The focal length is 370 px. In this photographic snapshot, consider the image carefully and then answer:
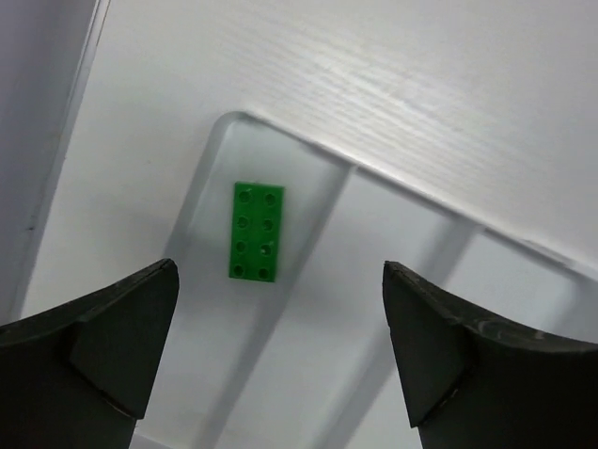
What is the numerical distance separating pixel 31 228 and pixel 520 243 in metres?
0.33

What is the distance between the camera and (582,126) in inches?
9.07

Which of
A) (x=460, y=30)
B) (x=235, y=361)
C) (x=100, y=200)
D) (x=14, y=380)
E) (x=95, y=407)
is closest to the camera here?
(x=14, y=380)

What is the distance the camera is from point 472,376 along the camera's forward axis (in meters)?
0.07

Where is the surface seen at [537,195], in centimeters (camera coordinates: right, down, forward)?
(15.5, -1.9, 24.0)

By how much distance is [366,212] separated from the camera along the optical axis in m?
0.24

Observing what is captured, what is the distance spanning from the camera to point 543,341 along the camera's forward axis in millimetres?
70

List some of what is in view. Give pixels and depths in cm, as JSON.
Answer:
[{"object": "tray", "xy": [280, 272], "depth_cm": 25.2}]

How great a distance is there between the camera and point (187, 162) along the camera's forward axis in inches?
9.33

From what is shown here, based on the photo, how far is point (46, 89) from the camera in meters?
0.23

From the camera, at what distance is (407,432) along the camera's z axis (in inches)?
11.01

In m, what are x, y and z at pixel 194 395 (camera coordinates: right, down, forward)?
(-0.079, 0.130, 0.276)

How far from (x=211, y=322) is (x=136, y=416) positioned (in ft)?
0.50

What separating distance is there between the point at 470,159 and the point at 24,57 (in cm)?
28.6

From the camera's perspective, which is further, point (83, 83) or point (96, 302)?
point (83, 83)

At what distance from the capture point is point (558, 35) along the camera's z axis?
8.61 inches

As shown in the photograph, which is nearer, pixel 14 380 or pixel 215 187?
pixel 14 380

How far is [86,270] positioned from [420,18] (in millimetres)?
271
